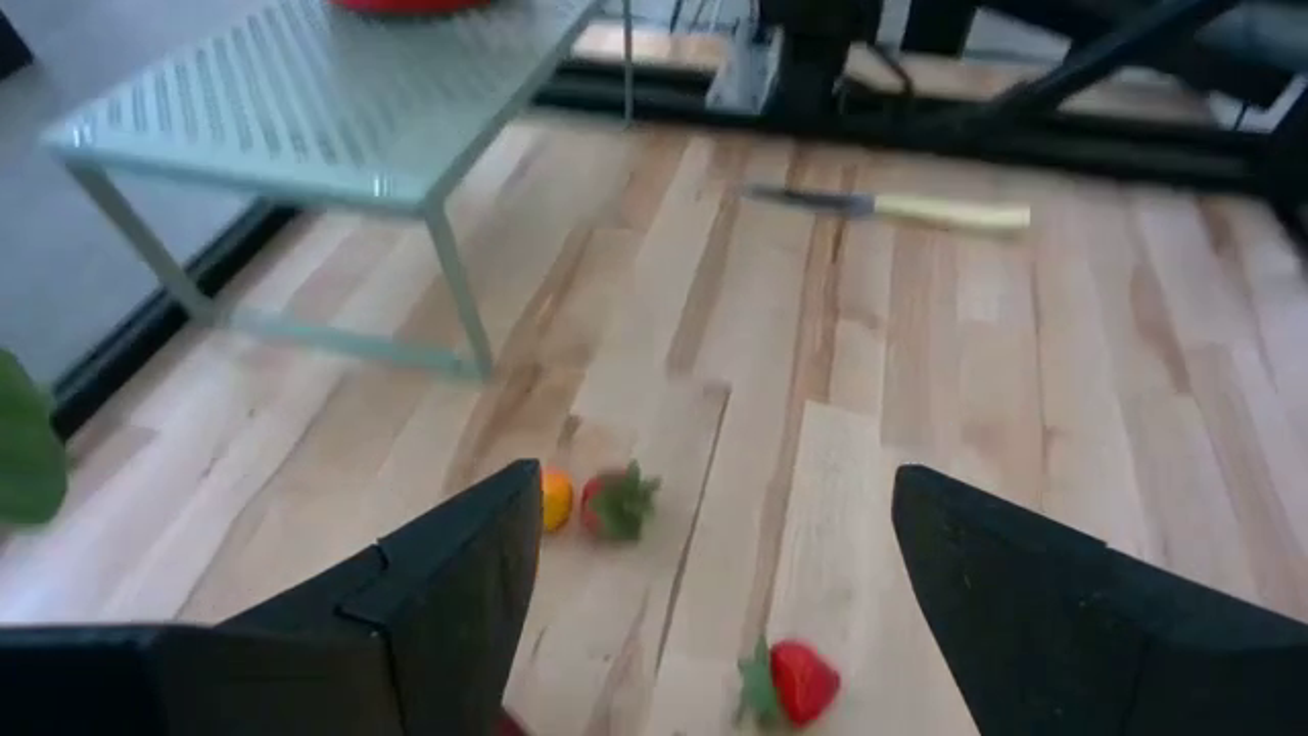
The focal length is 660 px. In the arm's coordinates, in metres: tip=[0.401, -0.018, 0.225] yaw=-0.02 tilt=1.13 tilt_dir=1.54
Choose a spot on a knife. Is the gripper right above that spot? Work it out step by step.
Knife: at (969, 215)
Going straight down, the gripper lands: below the image
Offset right in the image ≈ 0.219 m
Offset up in the image ≈ 0.356 m
Image right, in the arm's axes = (cos(yaw), sin(yaw)) = (cos(-0.02), sin(-0.02)) = (1.000, -0.020)
Image up, in the arm's axes = (-sin(yaw), cos(yaw)) = (0.020, 1.000)
Move = offset right * image right + offset up * image up = 0.219 * (1.000, -0.020) + 0.356 * (0.020, 1.000) = (0.226, 0.352) m
Goal = tip + move = (0.401, -0.018) + (0.226, 0.352) = (0.627, 0.334) m
Length of the move = sqrt(0.226^2 + 0.352^2) = 0.418 m
Lined up (within 0.02 m)? 0.418 >= 0.02, so no
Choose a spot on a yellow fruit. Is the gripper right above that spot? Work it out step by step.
Yellow fruit: at (561, 493)
Going straight down, the gripper lands: below the image
Offset right in the image ≈ -0.055 m
Offset up in the image ≈ 0.125 m
Image right, in the arm's axes = (cos(yaw), sin(yaw)) = (cos(-0.02), sin(-0.02)) = (1.000, -0.020)
Image up, in the arm's axes = (-sin(yaw), cos(yaw)) = (0.020, 1.000)
Move = offset right * image right + offset up * image up = -0.055 * (1.000, -0.020) + 0.125 * (0.020, 1.000) = (-0.052, 0.126) m
Goal = tip + move = (0.401, -0.018) + (-0.052, 0.126) = (0.349, 0.108) m
Length of the move = sqrt((-0.052)^2 + 0.126^2) = 0.136 m
Lined up (within 0.02 m)? 0.136 >= 0.02, so no
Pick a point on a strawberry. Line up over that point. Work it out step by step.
Strawberry: at (616, 491)
Going straight down, the gripper lands: below the image
Offset right in the image ≈ -0.026 m
Offset up in the image ≈ 0.118 m
Image right, in the arm's axes = (cos(yaw), sin(yaw)) = (cos(-0.02), sin(-0.02)) = (1.000, -0.020)
Image up, in the arm's axes = (-sin(yaw), cos(yaw)) = (0.020, 1.000)
Move = offset right * image right + offset up * image up = -0.026 * (1.000, -0.020) + 0.118 * (0.020, 1.000) = (-0.024, 0.119) m
Goal = tip + move = (0.401, -0.018) + (-0.024, 0.119) = (0.377, 0.101) m
Length of the move = sqrt((-0.024)^2 + 0.119^2) = 0.121 m
Lined up before moving (within 0.02 m)? 0.121 >= 0.02, so no
